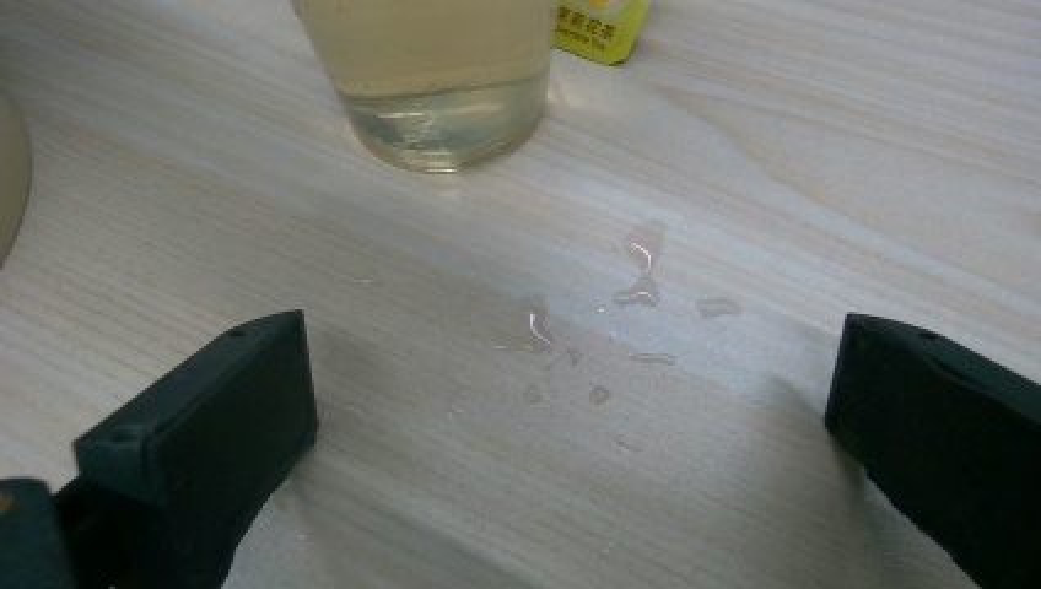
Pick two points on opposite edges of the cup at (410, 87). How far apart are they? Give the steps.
Actual size ≈ 4.6 cm
Edges: (335, 87), (546, 87)
Apparent size = 546 - 335 = 211 px
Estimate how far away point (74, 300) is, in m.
0.112
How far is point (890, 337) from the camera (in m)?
0.073
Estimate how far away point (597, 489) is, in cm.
9.3
